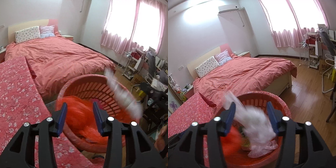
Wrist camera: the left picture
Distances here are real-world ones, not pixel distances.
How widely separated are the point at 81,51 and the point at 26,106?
1.195 m

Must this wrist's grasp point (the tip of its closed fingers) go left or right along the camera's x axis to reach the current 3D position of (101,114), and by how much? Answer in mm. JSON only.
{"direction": "right", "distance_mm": 27}

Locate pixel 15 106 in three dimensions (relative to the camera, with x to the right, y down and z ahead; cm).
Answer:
(-18.3, 6.0, 14.9)

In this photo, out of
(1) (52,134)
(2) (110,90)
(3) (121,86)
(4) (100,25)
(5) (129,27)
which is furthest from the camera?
(4) (100,25)

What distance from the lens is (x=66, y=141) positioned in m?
0.129

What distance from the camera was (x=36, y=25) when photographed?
145.7 centimetres

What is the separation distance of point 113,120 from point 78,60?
3.043ft

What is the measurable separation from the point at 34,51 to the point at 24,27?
1.248 m

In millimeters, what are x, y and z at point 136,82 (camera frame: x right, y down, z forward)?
(1240, -50, 1597)

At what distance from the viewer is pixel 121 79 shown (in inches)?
70.44

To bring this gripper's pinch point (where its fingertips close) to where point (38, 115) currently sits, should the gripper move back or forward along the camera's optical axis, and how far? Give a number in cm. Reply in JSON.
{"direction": "forward", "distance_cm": 2.7}

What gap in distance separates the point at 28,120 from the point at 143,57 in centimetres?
207.1

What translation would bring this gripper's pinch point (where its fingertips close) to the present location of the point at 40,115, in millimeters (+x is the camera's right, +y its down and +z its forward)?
(-95, 38, 28)

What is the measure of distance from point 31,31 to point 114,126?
2347 mm

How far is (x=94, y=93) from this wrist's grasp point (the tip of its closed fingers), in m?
0.266

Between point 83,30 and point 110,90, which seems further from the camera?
point 83,30

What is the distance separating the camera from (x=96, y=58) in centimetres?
110.9

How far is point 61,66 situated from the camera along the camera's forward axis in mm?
759

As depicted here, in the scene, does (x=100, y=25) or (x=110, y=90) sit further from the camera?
(x=100, y=25)

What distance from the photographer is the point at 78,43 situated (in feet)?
10.283

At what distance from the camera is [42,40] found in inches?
59.07

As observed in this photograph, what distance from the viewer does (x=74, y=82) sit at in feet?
0.929

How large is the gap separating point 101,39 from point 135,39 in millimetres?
1162

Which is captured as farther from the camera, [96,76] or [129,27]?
[129,27]

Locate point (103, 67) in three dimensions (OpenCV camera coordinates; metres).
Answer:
(0.263, -0.224, 1.027)

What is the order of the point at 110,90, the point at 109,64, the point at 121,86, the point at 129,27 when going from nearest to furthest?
the point at 121,86
the point at 110,90
the point at 109,64
the point at 129,27

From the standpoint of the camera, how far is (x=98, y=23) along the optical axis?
86.09 inches
